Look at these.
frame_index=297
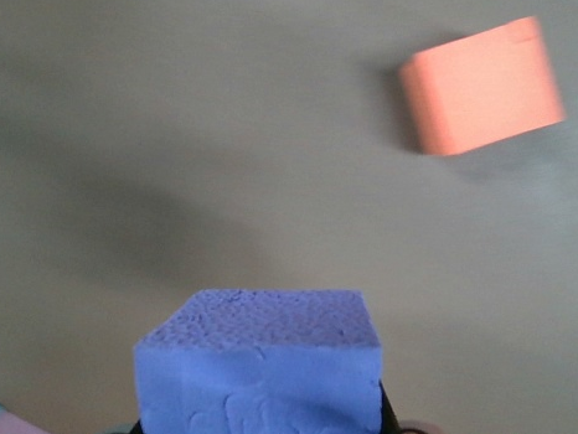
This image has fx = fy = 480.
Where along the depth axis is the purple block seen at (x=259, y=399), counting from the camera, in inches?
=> It's roughly 4.7 inches from the lens.
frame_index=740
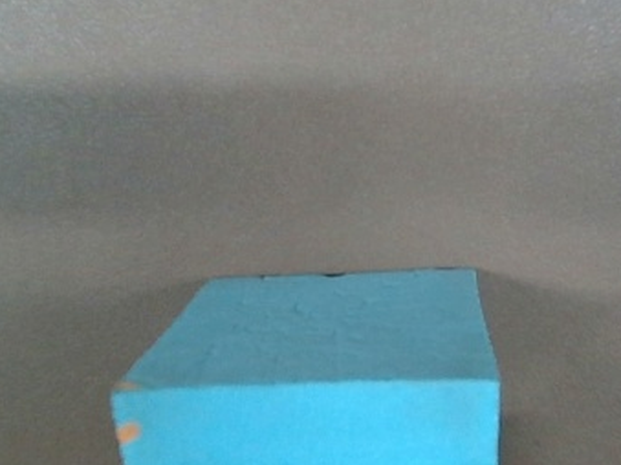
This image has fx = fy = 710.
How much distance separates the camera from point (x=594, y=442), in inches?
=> It's 6.6 inches away.
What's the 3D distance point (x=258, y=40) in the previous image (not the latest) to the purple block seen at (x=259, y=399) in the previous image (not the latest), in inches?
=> Straight line: 10.3 inches.
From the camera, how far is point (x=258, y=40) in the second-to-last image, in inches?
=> Maybe 12.7 inches.
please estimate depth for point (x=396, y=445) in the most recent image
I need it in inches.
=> Its depth is about 4.4 inches.
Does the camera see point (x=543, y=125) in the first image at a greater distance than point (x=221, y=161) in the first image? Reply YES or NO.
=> NO.
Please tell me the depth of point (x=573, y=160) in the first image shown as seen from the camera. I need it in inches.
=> I'd say 12.3 inches.
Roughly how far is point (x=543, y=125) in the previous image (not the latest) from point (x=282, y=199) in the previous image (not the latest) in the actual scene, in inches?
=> Approximately 6.6 inches.
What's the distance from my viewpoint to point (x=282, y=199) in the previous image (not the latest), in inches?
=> Roughly 13.2 inches from the viewpoint.
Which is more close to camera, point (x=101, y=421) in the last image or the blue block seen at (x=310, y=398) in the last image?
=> Looks like the blue block seen at (x=310, y=398) in the last image.
